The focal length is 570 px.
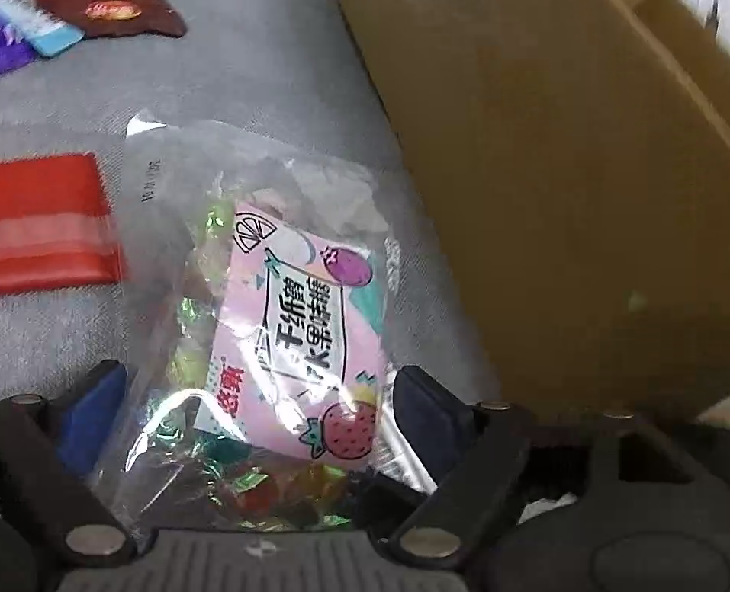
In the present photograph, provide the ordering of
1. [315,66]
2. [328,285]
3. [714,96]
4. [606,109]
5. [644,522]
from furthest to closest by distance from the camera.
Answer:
[714,96], [315,66], [606,109], [328,285], [644,522]

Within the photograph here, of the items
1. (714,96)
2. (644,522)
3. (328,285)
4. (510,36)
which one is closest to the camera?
(644,522)

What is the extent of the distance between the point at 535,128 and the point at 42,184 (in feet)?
0.615

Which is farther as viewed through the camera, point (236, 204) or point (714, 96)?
point (714, 96)

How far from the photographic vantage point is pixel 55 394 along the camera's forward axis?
5.55 inches

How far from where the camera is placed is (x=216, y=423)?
0.421 ft

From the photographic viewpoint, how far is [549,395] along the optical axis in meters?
0.211

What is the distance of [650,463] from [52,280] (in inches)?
6.38

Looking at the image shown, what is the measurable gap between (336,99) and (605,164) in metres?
0.154

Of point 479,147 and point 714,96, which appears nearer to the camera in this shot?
point 479,147

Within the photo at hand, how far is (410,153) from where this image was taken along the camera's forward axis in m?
0.283

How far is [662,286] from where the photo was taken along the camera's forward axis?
0.554 ft

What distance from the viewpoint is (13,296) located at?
0.149 metres

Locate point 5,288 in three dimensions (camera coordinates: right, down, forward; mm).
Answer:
(-106, 0, 144)

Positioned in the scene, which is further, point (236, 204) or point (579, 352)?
point (579, 352)

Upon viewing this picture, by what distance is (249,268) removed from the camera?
14.4 cm

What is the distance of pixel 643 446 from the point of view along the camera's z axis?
0.086 meters

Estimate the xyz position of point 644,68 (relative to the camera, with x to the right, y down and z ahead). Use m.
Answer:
(0.101, -0.075, 0.169)

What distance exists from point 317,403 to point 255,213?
0.056 m

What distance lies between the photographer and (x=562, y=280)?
20.5cm

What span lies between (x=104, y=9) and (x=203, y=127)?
0.307 ft

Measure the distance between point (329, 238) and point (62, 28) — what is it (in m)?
0.173

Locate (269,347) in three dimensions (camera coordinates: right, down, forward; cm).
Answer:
(-2.3, 1.3, 13.9)
